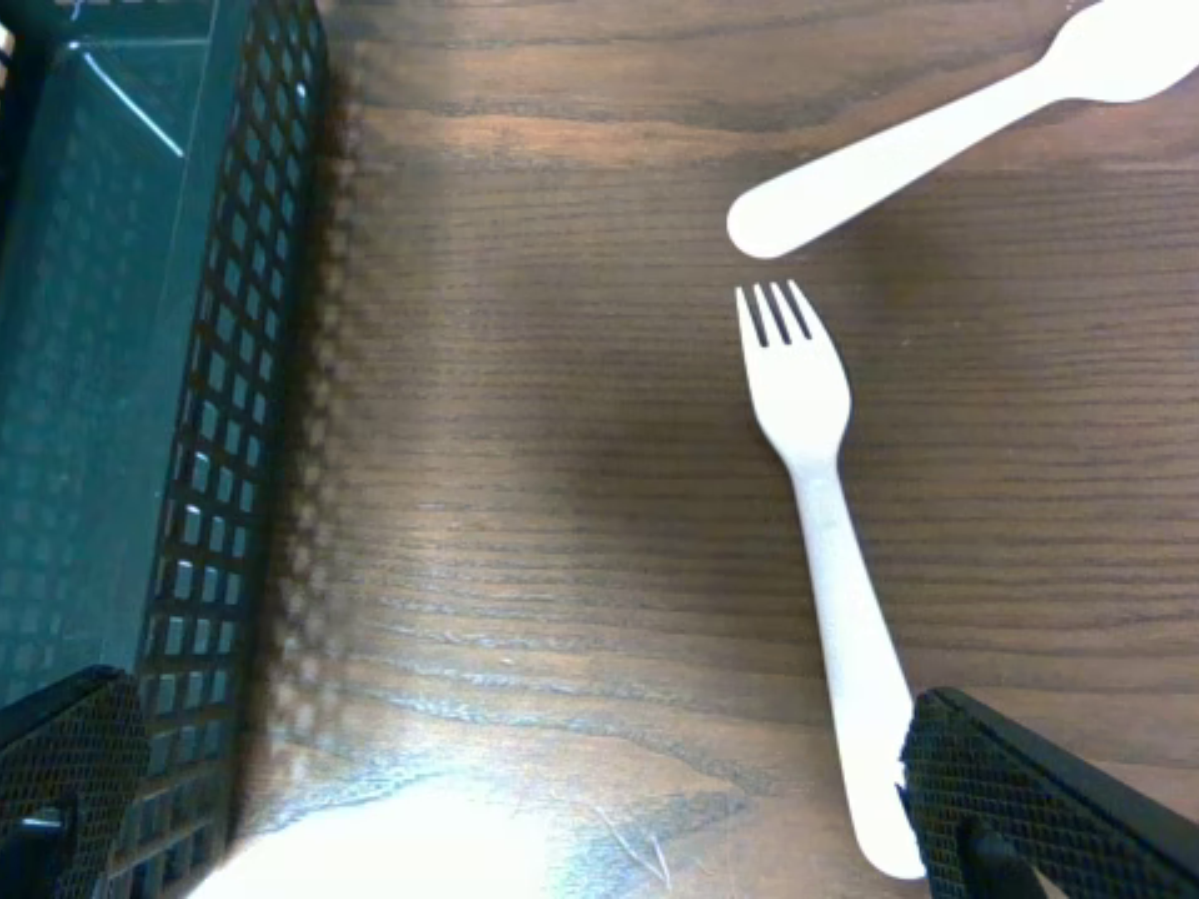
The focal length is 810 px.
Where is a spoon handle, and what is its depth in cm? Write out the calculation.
Location: (805, 201)
Edge pixels: (732, 239), (1047, 82)
Size in pixels = √((1047 − 732)² + (239 − 82)²) = 352 px
Physical size ≈ 10.7 cm
Distance from the camera = focal length × physical size ÷ size in pixels = 810 × 10.7 ÷ 352 = 24.6 cm
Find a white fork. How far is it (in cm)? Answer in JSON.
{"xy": [793, 363], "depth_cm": 22.2}
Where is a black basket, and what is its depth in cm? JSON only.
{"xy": [21, 171], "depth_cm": 26.6}
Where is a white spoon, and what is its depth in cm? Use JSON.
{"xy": [1132, 46], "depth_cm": 23.7}
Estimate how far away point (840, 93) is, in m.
0.250
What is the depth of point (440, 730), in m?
0.216
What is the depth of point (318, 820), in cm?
21.3
